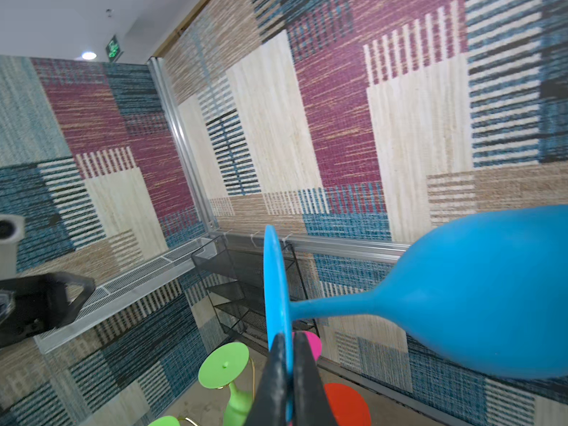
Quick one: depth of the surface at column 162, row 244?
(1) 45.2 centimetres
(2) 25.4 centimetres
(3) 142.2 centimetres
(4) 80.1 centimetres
(4) 80.1 centimetres
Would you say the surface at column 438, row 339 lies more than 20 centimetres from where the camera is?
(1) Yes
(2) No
(2) No
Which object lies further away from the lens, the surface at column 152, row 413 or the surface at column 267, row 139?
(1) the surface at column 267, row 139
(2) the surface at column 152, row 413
(2) the surface at column 152, row 413
